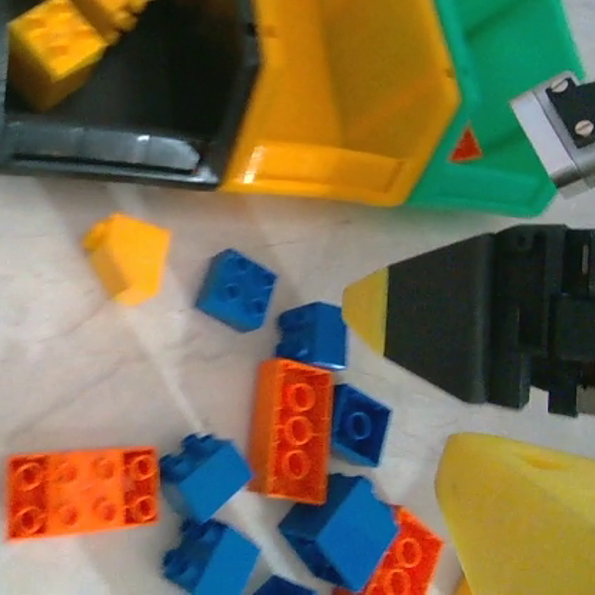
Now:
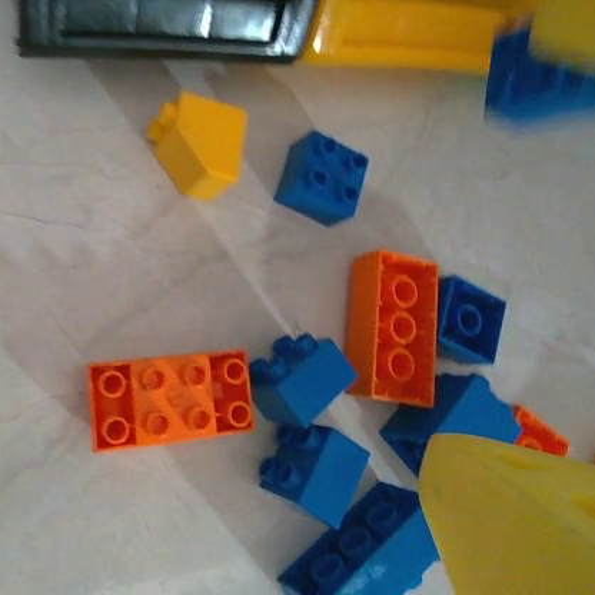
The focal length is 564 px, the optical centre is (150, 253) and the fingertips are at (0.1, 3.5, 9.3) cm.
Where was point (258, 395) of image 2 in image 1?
[165, 490]
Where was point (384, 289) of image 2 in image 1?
[283, 394]
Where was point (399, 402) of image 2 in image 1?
[293, 499]
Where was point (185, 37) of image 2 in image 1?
[121, 164]
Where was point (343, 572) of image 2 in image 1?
out of view
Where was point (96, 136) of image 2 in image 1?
[37, 242]
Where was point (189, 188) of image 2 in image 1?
[117, 293]
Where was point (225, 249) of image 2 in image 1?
[145, 350]
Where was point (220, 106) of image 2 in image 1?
[147, 225]
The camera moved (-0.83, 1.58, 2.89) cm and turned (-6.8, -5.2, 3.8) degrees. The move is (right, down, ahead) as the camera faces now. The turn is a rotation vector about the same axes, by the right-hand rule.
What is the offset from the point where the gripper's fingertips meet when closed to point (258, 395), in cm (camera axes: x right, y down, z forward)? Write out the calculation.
In image 1: (165, 490)
Lens distortion: small
Corrected for the turn = (165, 490) rotated by (6.8, 5.2, -3.8) degrees = (228, 413)
Parallax in x = 228 - 258 = -30 px
Pixels from centre = 228 - 150 = 78 px
Depth = (focal length · move right - pixels from centre · move ahead) / parallax = (564 · (-0.83) - 78 · 2.89) / (-30) = (-468.12 - 225.42) / (-30) = -693.54 / (-30) = 23.1 cm
Right of the camera = (x - centre x) · depth / focal length = (258 - 150) · 23.1 / 564 = 4.4 cm
Down from the camera = (y - centre y) · depth / focal length = (395 - 253) · 23.1 / 564 = 5.8 cm
From the fingertips = (right, down, depth) - fingertips = (4.4, 5.8, 23.1) - (0.1, 3.5, 9.3) = (4.3, 2.3, 13.8) cm
Between the fingers? no
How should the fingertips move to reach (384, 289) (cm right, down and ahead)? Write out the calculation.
In image 1: (283, 394)
Lens distortion: small
Corrected for the turn = (283, 394) rotated by (6.8, 5.2, -3.8) degrees = (342, 317)
Parallax in x = 342 - 384 = -42 px
Pixels from centre = 342 - 150 = 192 px
Depth = (focal length · move right - pixels from centre · move ahead) / parallax = (564 · (-0.83) - 192 · 2.89) / (-42) = (-468.12 - 554.88) / (-42) = -1023 / (-42) = 24.4 cm
Right of the camera = (x - centre x) · depth / focal length = (384 - 150) · 24.4 / 564 = 10.1 cm
Down from the camera = (y - centre y) · depth / focal length = (289 - 253) · 24.4 / 564 = 1.6 cm
From the fingertips = (right, down, depth) - fingertips = (10.1, 1.6, 24.4) - (0.1, 3.5, 9.3) = (10.0, -1.9, 15.1) cm
Between the fingers? no
